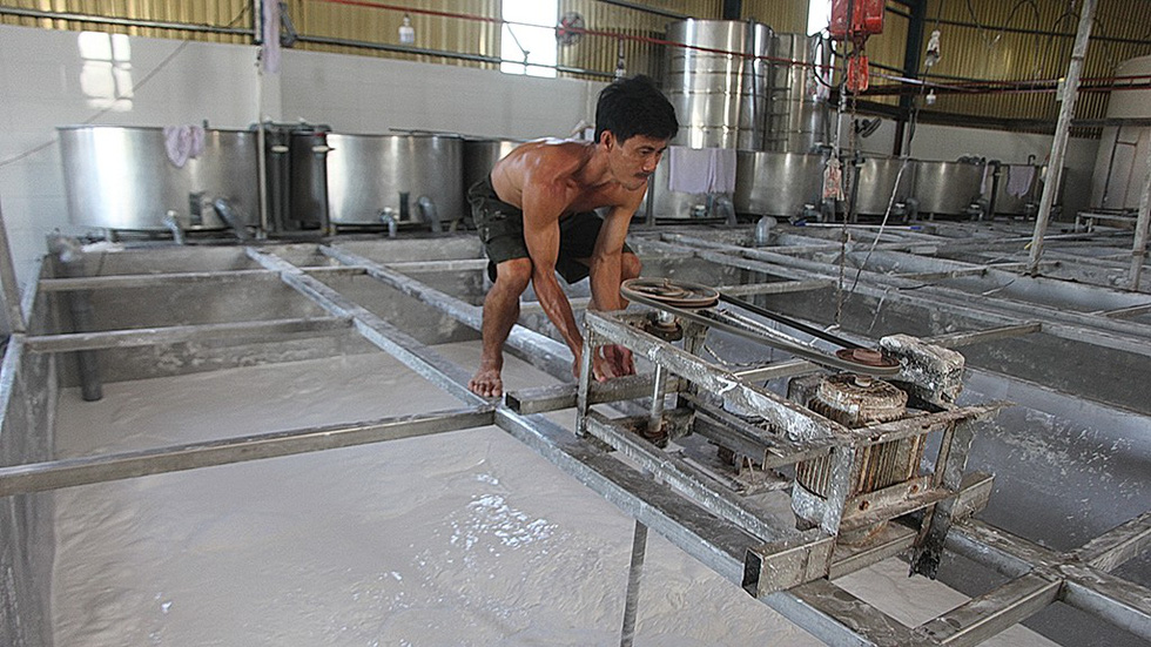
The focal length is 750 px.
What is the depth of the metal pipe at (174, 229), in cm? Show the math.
Edges: (166, 211), (184, 243)
True size ≈ 21.7 cm
Size in pixels = √((184 − 166)² + (243 − 211)²) = 37 px
Distance = focal length × true size ÷ size in pixels = 750 × 21.7 ÷ 37 = 439.9 cm
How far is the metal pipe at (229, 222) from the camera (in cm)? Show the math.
Edges: (215, 198), (249, 240)
True size ≈ 33.1 cm
Size in pixels = √((249 − 215)² + (240 − 198)²) = 54 px
Distance = focal length × true size ÷ size in pixels = 750 × 33.1 ÷ 54 = 459.7 cm
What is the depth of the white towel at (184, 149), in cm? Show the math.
Edges: (182, 125), (182, 168)
True size ≈ 25.0 cm
Size in pixels = 168 − 125 = 43 px
Distance = focal length × true size ÷ size in pixels = 750 × 25.0 ÷ 43 = 436.0 cm
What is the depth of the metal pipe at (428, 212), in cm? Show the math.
Edges: (422, 196), (437, 233)
True size ≈ 28.1 cm
Size in pixels = √((437 − 422)² + (233 − 196)²) = 40 px
Distance = focal length × true size ÷ size in pixels = 750 × 28.1 ÷ 40 = 526.9 cm
